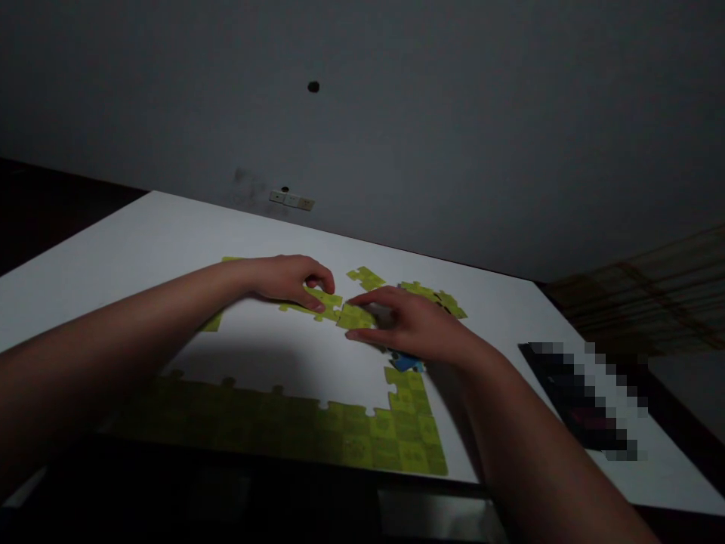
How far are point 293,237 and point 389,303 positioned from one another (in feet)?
0.756

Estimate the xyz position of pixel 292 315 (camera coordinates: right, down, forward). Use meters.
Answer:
(-0.096, 0.079, 0.307)

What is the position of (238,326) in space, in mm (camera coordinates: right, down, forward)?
(-152, 90, 263)

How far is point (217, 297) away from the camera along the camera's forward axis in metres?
0.200

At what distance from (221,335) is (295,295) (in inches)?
4.22

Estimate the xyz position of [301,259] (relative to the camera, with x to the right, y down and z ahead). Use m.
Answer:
(-0.078, -0.021, 0.288)

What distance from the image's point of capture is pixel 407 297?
322 millimetres

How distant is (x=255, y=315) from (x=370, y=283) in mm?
213

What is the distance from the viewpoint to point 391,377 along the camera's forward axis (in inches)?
12.09

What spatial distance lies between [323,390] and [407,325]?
0.135 m

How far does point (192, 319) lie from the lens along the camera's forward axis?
0.623ft

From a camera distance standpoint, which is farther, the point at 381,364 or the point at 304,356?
the point at 381,364

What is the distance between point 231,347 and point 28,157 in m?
1.678

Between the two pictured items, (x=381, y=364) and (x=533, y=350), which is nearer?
(x=381, y=364)

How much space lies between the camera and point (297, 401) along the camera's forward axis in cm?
23.4

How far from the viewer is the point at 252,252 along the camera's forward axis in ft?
1.154

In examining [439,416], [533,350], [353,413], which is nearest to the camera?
[353,413]

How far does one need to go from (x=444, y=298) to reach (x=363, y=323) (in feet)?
0.593

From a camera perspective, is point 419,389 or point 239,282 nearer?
point 239,282

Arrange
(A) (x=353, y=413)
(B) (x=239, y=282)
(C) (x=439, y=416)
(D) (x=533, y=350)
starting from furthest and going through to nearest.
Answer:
(D) (x=533, y=350)
(C) (x=439, y=416)
(A) (x=353, y=413)
(B) (x=239, y=282)

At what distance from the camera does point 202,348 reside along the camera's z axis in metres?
0.225

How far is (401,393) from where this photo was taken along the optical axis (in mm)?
298

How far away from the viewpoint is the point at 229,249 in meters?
0.340
